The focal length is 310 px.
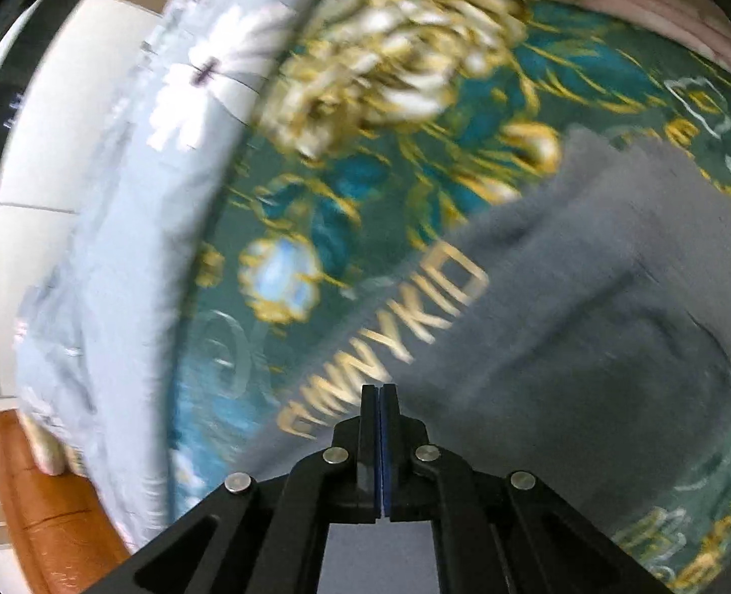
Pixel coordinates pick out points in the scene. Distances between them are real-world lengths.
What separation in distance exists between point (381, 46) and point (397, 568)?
0.36 metres

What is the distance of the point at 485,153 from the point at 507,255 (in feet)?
0.18

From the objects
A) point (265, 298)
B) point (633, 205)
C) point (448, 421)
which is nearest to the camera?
point (633, 205)

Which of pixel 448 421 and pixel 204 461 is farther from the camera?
pixel 204 461

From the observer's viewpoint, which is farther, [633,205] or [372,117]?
[372,117]

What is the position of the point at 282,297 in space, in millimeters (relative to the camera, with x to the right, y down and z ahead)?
(-55, 0, 202)

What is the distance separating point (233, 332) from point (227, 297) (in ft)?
0.10

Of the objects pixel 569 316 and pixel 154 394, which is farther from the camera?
pixel 154 394

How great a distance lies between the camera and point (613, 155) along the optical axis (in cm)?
10.0

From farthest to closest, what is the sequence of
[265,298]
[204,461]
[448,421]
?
[204,461] > [265,298] > [448,421]

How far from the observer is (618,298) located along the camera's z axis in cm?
10.3

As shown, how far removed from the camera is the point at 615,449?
96 mm

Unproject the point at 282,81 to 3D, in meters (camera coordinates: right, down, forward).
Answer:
(-0.073, -0.189, 0.219)

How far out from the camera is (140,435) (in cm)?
31.0

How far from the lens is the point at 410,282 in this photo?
0.15 metres

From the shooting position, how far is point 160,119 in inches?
9.63

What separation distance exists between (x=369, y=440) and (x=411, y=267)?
0.09 m

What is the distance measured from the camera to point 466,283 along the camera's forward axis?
140 mm

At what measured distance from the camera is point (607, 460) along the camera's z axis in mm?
98

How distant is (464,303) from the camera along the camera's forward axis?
0.460ft

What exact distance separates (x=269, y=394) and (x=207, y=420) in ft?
0.35

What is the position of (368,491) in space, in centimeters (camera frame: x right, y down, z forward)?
(0.0, 4.7, 6.5)

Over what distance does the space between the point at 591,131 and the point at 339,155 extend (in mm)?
147
